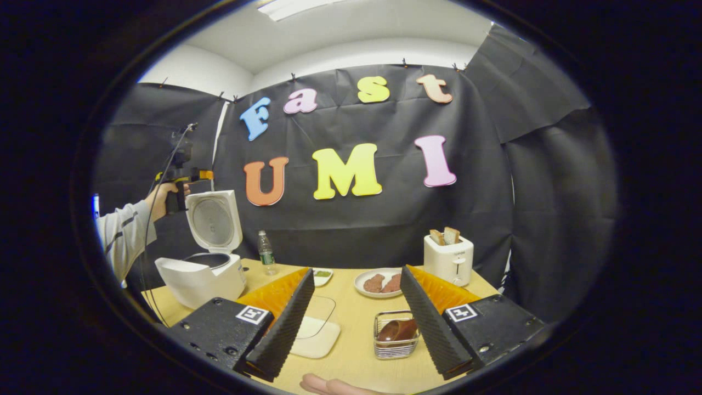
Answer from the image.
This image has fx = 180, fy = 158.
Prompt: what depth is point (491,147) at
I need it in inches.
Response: Estimated at 28.4 in.

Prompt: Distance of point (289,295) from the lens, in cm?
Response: 9.5 cm from the camera.

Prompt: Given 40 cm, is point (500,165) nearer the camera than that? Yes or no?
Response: No.

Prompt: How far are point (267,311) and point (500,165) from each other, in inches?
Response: 43.8 in

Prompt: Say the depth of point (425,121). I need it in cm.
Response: Maybe 82.6 cm.

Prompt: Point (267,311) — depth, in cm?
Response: Maybe 6.6 cm.

